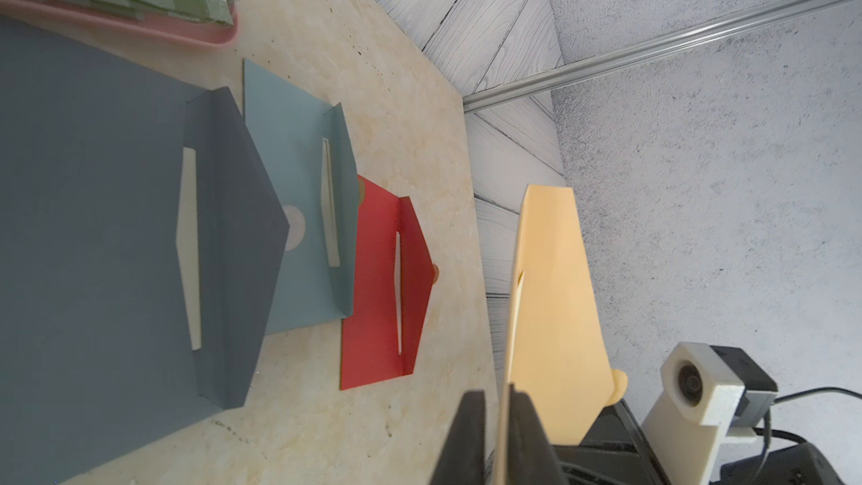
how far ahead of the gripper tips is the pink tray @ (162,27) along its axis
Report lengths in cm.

Still 21.1 cm.

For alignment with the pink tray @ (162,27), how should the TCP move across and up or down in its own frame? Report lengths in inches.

The gripper should go 8.7 in to the left and 2.7 in up.

